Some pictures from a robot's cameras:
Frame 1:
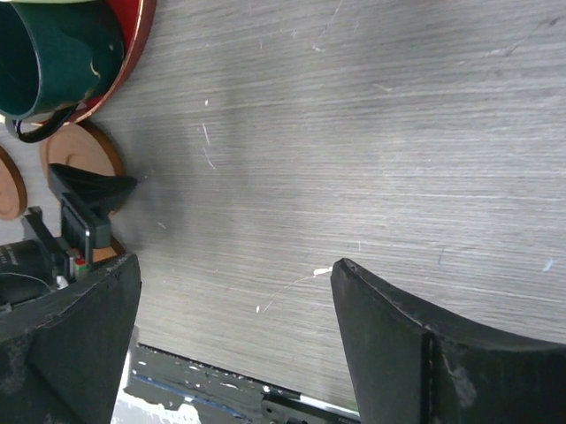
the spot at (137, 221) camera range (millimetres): 381
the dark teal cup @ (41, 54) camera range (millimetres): 225
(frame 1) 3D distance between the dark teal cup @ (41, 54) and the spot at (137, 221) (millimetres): 190
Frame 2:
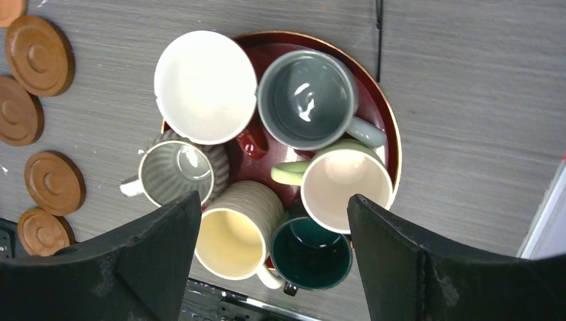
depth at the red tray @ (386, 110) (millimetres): 315
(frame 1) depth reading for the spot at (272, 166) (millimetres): 296
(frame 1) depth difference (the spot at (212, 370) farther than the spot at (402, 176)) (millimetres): 170
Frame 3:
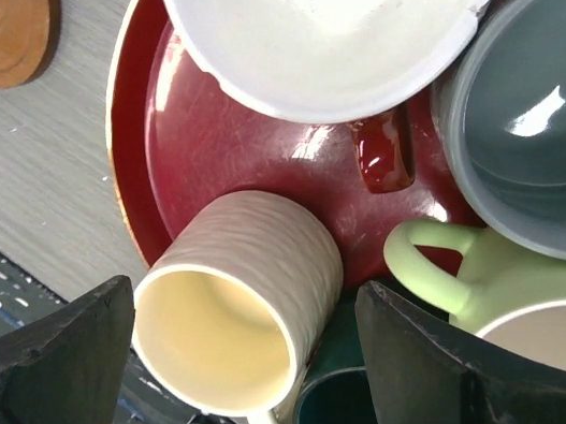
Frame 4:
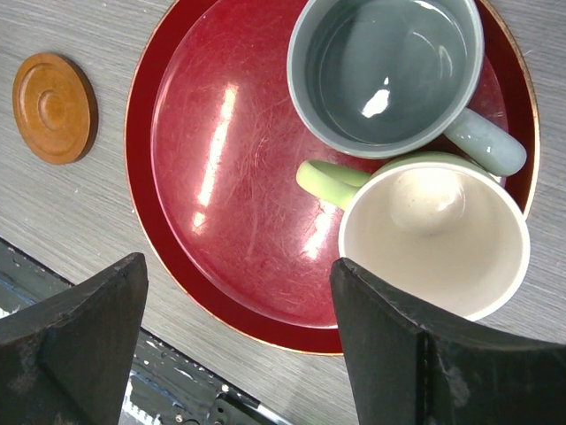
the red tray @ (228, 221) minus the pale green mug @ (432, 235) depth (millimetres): 61
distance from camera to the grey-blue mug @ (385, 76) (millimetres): 261
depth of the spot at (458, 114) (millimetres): 182
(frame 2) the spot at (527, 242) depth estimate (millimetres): 343
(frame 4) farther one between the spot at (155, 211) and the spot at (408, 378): spot at (155, 211)
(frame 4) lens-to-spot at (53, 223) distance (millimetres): 419
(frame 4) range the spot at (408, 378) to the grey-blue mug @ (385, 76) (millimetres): 222
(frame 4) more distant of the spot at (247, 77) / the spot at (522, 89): spot at (247, 77)
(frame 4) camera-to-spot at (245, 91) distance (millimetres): 303
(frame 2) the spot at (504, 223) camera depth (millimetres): 340
